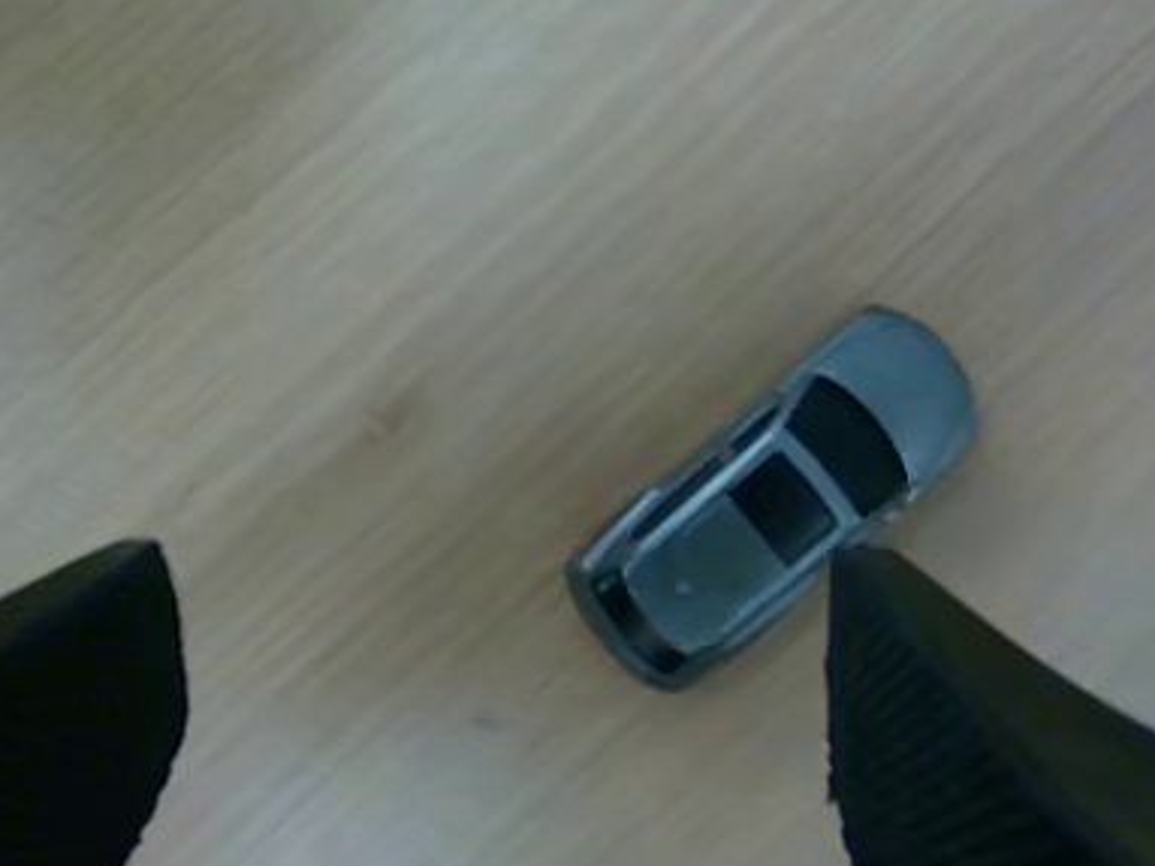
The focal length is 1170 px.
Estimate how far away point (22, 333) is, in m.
0.19
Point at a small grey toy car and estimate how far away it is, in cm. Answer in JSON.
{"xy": [779, 493], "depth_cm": 16.3}
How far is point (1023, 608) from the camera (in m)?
0.18
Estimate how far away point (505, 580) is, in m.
0.18
